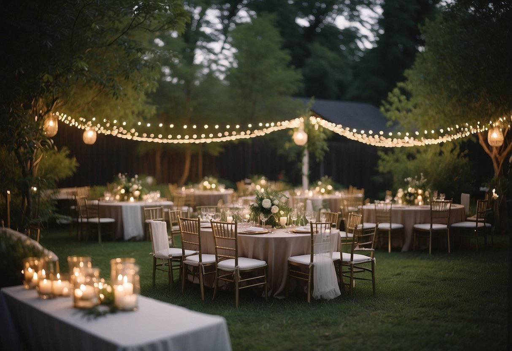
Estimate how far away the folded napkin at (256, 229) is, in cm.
657.8
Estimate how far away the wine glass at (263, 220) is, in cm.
691.8
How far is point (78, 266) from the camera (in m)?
3.842
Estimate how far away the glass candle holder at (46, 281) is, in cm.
392.6
